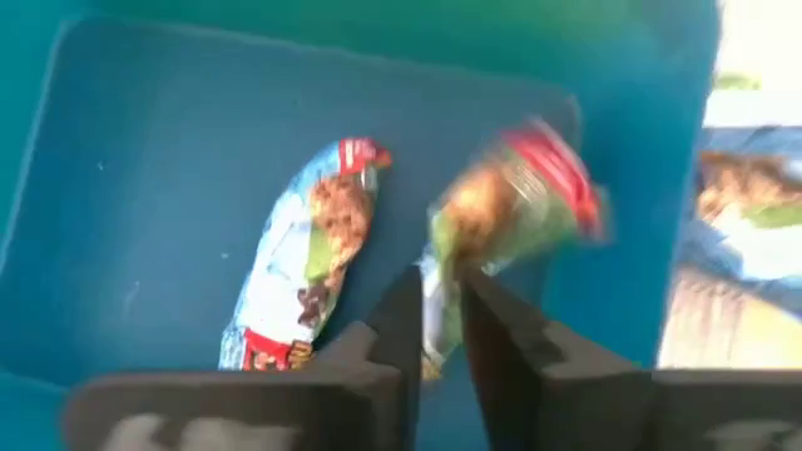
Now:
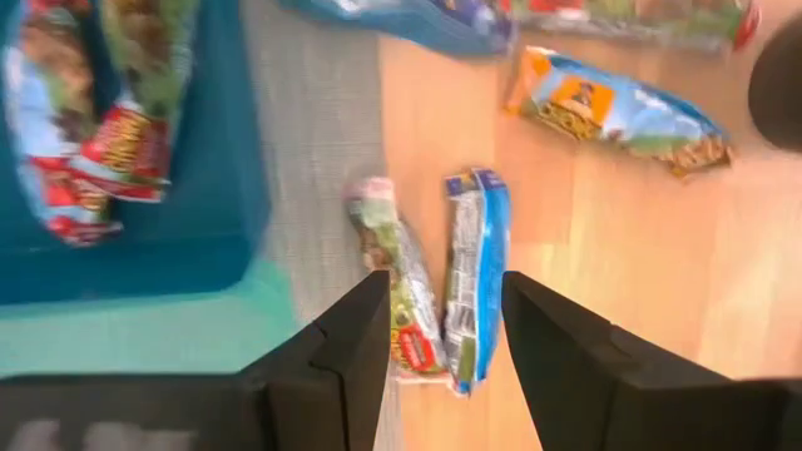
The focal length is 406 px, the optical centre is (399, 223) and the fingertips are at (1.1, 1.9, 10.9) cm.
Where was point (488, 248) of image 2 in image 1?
out of view
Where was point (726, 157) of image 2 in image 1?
out of view
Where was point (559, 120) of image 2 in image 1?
out of view
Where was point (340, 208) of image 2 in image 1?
out of view
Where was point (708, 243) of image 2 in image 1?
out of view
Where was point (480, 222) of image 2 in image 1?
out of view
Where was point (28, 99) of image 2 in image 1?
[281, 262]
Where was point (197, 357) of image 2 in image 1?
out of view
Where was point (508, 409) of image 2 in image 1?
out of view
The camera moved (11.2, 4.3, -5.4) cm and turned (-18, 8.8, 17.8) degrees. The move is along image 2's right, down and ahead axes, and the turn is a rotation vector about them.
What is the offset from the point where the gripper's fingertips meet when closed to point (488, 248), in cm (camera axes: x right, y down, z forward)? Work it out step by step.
Match in image 1: out of view, so can't triangulate
Depth ≈ 22.2 cm
Right of the camera = (x − centre x) × depth / focal length = (488 − 399) × 22.2 / 406 = 4.9 cm
Down from the camera = (y − centre y) × depth / focal length = (248 − 223) × 22.2 / 406 = 1.4 cm
From the fingertips = (right, down, depth) − fingertips = (4.9, 1.4, 22.2) − (1.1, 1.9, 10.9) = (3.8, -0.5, 11.3) cm
If I closed now, would that point be between the fingertips? no
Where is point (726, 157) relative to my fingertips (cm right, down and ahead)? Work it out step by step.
Match in image 1: out of view, so can't triangulate
Depth ≈ 21.1 cm
Right of the camera ≈ 17.3 cm
Down from the camera ≈ -3.5 cm
From the fingertips = (right, down, depth) − fingertips = (17.3, -3.5, 21.1) − (1.1, 1.9, 10.9) = (16.2, -5.4, 10.2) cm
If I closed now, would that point be between the fingertips? no
